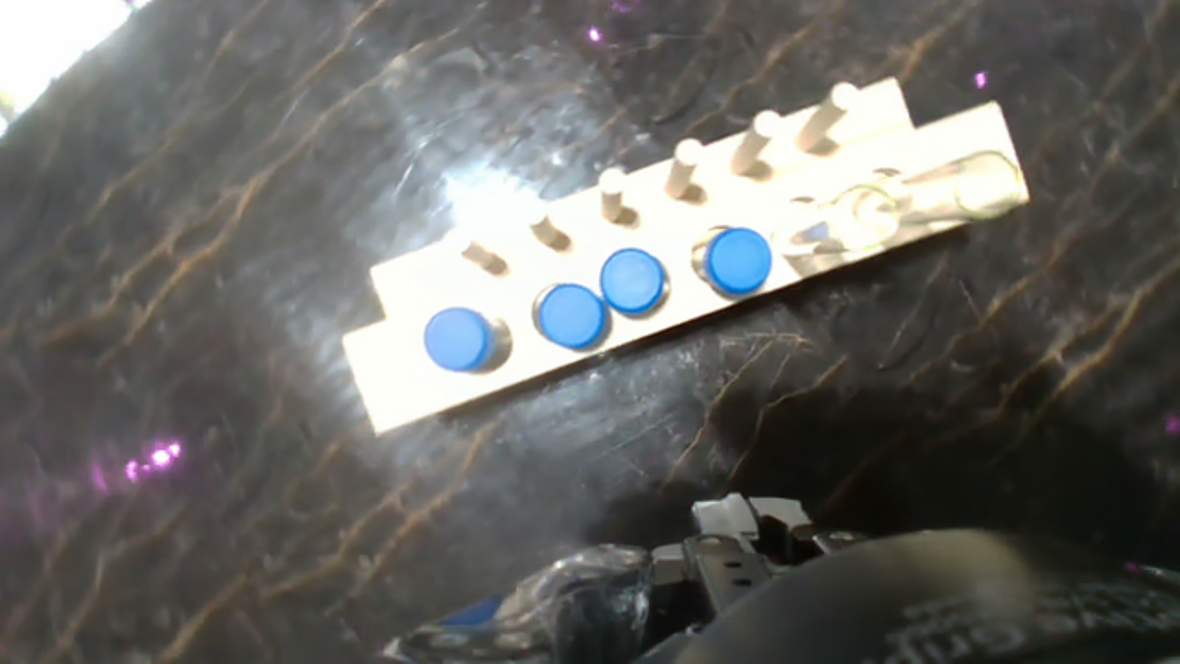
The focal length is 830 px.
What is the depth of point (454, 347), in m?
0.256
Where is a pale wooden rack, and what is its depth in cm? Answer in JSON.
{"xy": [408, 377], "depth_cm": 28.4}
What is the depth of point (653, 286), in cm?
25.5
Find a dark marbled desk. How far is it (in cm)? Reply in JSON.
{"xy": [220, 203], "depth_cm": 36.5}
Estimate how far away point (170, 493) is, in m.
0.367
